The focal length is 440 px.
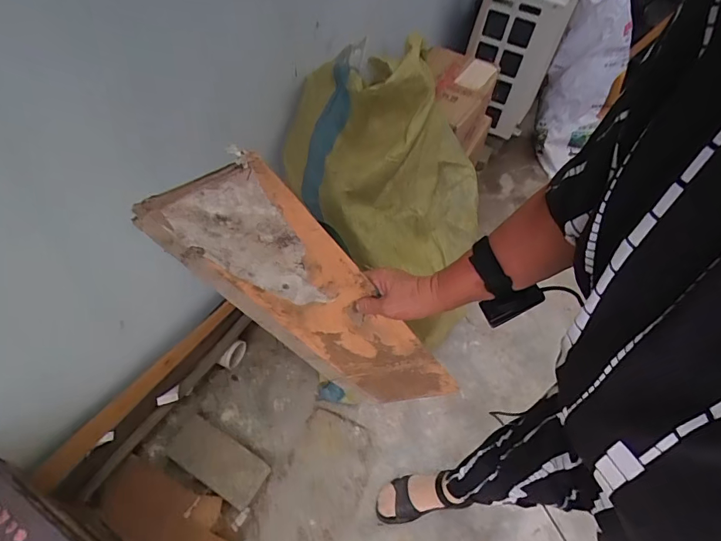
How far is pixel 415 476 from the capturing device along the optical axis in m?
1.101

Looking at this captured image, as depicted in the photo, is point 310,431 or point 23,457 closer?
point 23,457

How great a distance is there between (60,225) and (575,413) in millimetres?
768

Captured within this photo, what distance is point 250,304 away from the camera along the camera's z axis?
586 millimetres

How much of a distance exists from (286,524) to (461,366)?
0.709 metres

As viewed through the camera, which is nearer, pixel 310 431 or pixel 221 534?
pixel 221 534

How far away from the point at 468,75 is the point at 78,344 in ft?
4.511

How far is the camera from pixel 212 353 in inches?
47.35

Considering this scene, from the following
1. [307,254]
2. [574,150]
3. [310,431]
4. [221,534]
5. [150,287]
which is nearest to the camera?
[307,254]

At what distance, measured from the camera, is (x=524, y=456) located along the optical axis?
0.666m

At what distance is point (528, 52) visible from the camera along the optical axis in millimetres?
1874

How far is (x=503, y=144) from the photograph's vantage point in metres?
2.196

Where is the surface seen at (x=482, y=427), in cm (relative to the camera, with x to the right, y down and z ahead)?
(34.3, 44.0, 123.0)

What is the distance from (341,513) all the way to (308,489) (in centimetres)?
9.8

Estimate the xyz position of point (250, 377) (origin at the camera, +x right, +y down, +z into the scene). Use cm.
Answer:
(-32.7, 31.7, 130.3)

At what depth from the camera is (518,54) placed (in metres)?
1.842

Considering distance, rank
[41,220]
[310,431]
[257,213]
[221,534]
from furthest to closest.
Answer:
[310,431] > [221,534] > [41,220] > [257,213]

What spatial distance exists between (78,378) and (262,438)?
476mm

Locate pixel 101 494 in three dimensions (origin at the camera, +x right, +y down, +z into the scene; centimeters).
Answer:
(-61.2, 53.0, 103.8)

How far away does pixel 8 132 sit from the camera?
539mm

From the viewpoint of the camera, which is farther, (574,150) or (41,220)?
(574,150)

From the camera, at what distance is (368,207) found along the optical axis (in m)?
0.883

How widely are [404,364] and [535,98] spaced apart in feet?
6.333
